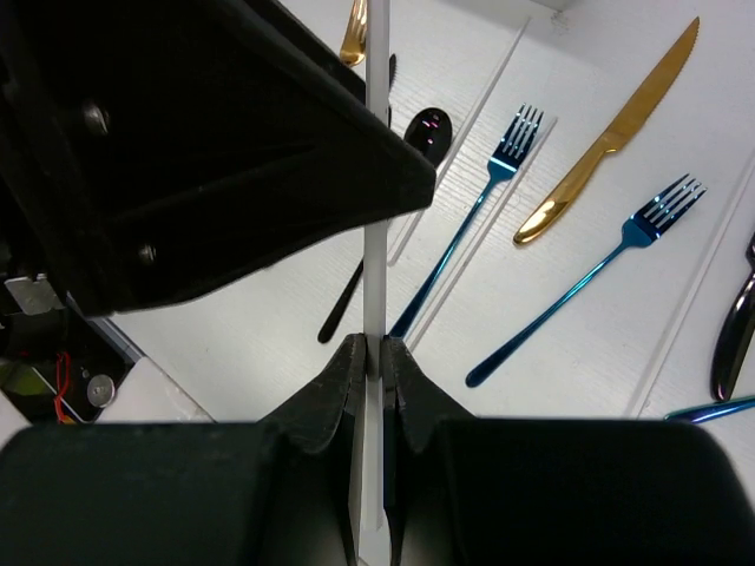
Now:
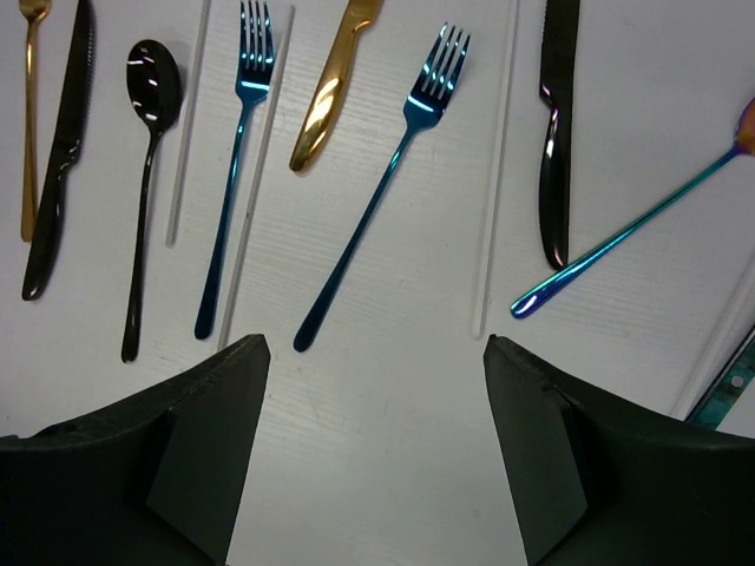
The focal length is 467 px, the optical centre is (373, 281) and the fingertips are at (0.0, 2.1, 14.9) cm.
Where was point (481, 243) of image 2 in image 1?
[655, 355]
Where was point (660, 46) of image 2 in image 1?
out of view
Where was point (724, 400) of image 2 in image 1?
out of view
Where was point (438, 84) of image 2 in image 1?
[661, 215]
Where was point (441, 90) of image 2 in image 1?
[662, 221]
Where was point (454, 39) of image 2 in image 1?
[692, 186]
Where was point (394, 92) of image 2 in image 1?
[619, 210]
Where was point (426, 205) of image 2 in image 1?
[617, 308]
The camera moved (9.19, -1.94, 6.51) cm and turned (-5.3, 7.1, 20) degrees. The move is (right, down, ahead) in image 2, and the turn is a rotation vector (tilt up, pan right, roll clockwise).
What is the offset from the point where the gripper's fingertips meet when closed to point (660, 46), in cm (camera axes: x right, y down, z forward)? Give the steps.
In image 1: out of view, so can't triangulate
Depth ~ 26.0 cm
Right of the camera ~ 16.2 cm
Down from the camera ~ -13.3 cm
From the fingertips = (right, down, depth) - fingertips = (16.2, -13.3, 26.0) - (0.0, 2.1, 14.9) = (16.2, -15.4, 11.1) cm
Would the fingertips close on that exact spot? no
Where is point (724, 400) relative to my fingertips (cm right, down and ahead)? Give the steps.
In image 1: out of view, so can't triangulate
Depth ~ 25.5 cm
Right of the camera ~ 19.5 cm
Down from the camera ~ 6.6 cm
From the fingertips = (right, down, depth) - fingertips = (19.5, 6.6, 25.5) - (0.0, 2.1, 14.9) = (19.5, 4.5, 10.6) cm
Would the fingertips close on that exact spot? no
